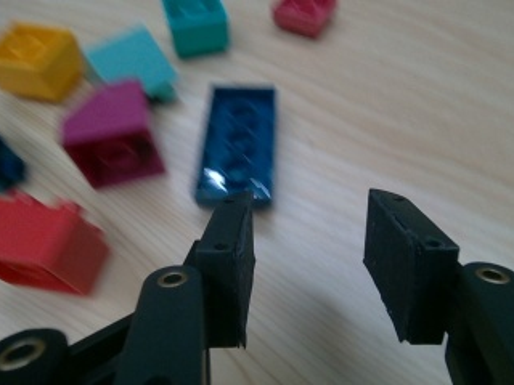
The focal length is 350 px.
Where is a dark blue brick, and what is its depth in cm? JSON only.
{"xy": [236, 143], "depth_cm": 15.5}
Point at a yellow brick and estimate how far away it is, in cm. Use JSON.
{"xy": [31, 60], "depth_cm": 16.1}
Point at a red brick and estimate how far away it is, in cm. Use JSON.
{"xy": [26, 241], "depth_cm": 10.2}
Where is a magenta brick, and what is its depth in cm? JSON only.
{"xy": [113, 132], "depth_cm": 12.5}
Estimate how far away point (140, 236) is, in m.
0.138
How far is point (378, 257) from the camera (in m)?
0.090
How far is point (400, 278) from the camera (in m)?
0.076
